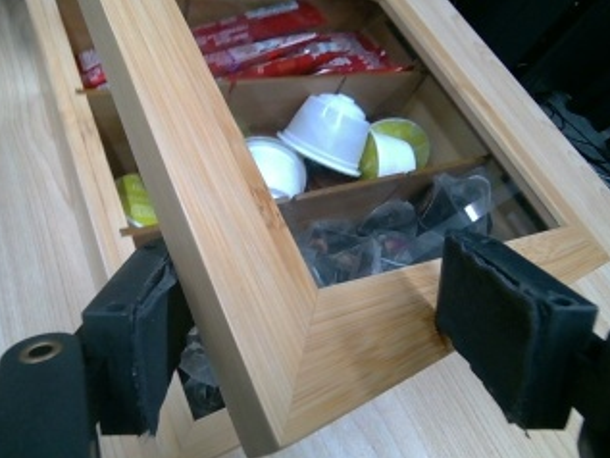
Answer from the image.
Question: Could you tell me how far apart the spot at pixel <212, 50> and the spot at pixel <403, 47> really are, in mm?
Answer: 132

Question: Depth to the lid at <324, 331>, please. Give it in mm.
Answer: 87

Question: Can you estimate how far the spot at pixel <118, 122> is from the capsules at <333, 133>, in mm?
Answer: 106

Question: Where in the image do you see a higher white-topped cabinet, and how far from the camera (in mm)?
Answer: no higher white-topped cabinet visible

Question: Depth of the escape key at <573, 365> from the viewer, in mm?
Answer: no escape key visible

